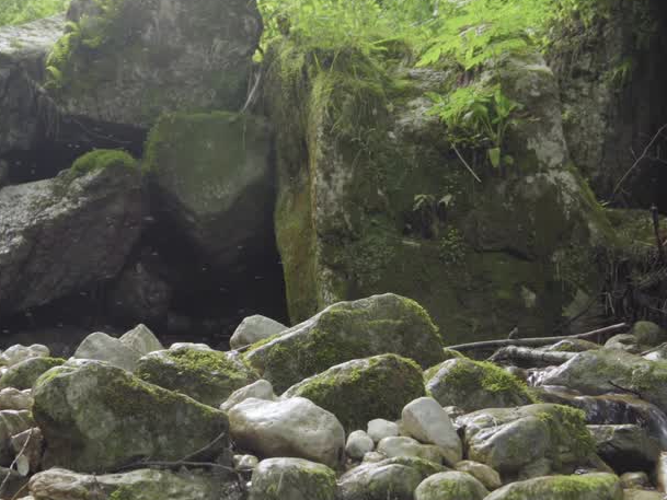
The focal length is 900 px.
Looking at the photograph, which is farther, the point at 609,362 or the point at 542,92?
the point at 542,92

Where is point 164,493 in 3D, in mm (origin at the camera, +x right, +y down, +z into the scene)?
(-627, 905, 3297)

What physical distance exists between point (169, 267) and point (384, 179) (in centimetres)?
295

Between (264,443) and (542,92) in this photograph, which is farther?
(542,92)

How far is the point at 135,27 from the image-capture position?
10253 millimetres

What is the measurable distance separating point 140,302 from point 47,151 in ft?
7.00

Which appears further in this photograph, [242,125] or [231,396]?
[242,125]

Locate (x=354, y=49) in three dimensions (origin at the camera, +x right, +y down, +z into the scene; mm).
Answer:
(208, -2080, 9313)

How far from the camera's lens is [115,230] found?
9638 millimetres

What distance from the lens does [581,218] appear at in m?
8.78

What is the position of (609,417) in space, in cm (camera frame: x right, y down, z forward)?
(152, 93, 511)

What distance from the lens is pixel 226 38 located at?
1038cm

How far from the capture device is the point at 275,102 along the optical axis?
1009 cm

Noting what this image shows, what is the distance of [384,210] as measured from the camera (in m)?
8.69

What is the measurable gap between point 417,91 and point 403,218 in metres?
1.57

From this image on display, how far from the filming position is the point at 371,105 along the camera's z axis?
29.6 ft

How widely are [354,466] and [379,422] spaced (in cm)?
34

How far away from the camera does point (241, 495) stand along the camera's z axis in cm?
342

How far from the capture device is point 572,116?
1075cm

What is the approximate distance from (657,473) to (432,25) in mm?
7495

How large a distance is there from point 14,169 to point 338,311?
630cm

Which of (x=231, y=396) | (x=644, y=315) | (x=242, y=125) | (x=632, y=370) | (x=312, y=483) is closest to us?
(x=312, y=483)

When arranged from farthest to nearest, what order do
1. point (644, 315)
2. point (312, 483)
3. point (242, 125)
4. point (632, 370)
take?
point (242, 125) > point (644, 315) > point (632, 370) > point (312, 483)
